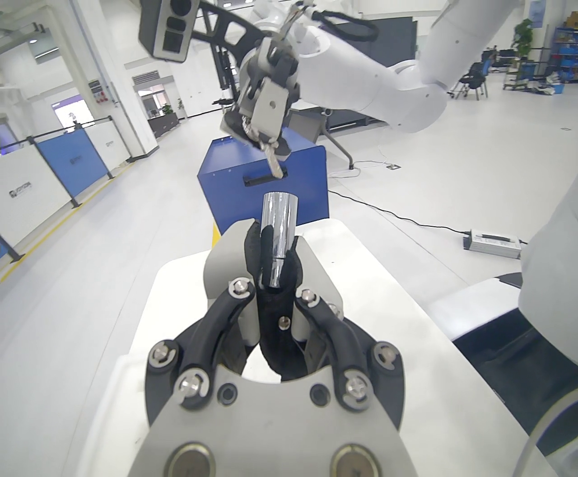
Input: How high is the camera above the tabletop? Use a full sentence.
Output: The lens's height over the tabletop is 384 mm.
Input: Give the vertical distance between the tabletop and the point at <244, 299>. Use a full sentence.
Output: The point at <244, 299> is 321 mm above the tabletop.
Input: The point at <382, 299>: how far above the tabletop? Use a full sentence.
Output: Measured up from the tabletop, the point at <382, 299> is at 0 mm.
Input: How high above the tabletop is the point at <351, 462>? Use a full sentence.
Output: The point at <351, 462> is 314 mm above the tabletop.
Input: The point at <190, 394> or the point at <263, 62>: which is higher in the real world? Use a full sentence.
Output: The one that's higher is the point at <263, 62>.
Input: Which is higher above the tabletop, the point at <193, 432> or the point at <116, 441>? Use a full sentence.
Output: Of the point at <193, 432> and the point at <116, 441>, the point at <193, 432> is higher.
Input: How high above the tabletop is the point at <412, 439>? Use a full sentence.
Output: Measured up from the tabletop, the point at <412, 439> is at 0 mm.
